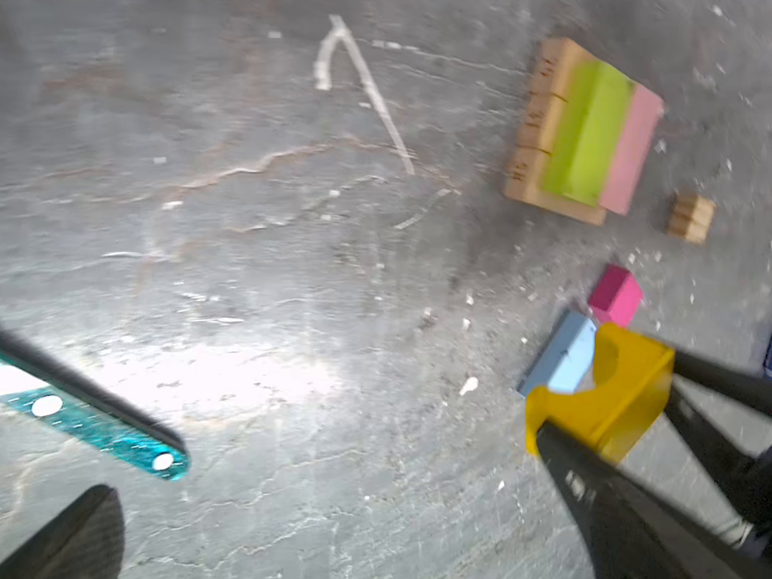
> Scanning the gripper left-to-right across the camera view, does it line up with the small tan cube at (690,216) after or before crossing where it is now?
After.
> If the rule is 'grab the small tan cube at (690,216) unless it is farther from the camera than the tower at (583,135)', should the small tan cube at (690,216) be grabbed?
No.
